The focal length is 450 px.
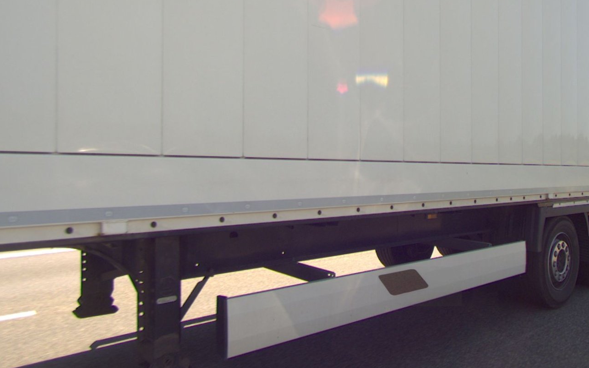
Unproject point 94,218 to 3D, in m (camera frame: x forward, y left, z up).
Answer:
(1.87, 0.77, -0.12)

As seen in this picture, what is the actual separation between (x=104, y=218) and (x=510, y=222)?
426 cm

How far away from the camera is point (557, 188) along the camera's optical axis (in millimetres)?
4352

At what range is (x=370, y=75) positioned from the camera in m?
2.85

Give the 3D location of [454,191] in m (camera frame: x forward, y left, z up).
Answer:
(3.21, -1.17, -0.05)

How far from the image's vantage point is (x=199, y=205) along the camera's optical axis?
210 cm

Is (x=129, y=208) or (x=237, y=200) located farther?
(x=237, y=200)

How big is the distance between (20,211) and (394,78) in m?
2.19

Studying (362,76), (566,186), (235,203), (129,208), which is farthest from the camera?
(566,186)

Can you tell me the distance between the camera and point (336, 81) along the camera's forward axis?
2697mm

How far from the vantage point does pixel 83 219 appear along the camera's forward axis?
1.85m

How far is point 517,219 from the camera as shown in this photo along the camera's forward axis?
4510 mm

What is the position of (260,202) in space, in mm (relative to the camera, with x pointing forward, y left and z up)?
(2258, 158, -87)

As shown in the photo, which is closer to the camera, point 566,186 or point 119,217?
point 119,217

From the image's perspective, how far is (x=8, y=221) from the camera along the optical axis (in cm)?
172

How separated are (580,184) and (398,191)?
9.86 feet

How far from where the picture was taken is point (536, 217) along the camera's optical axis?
4.35 m

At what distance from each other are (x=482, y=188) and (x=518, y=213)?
1.42 m

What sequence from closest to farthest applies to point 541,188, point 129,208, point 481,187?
1. point 129,208
2. point 481,187
3. point 541,188

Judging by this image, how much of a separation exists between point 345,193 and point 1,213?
1.58 m

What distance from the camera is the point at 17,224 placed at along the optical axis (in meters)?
1.73

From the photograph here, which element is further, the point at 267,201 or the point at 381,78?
the point at 381,78

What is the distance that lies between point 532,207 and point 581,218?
1352 mm
